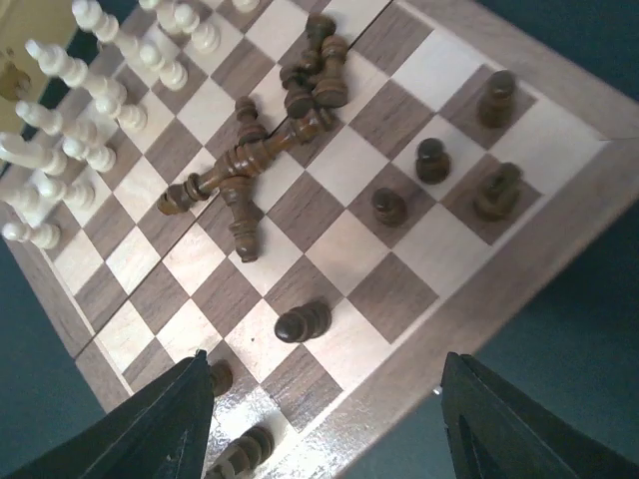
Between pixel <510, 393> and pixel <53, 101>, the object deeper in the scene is pixel <53, 101>.
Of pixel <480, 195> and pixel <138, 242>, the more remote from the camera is pixel <138, 242>.
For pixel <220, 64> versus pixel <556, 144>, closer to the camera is pixel <556, 144>.
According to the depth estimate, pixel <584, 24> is 19 cm from the camera.
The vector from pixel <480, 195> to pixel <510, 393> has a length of 9 cm.
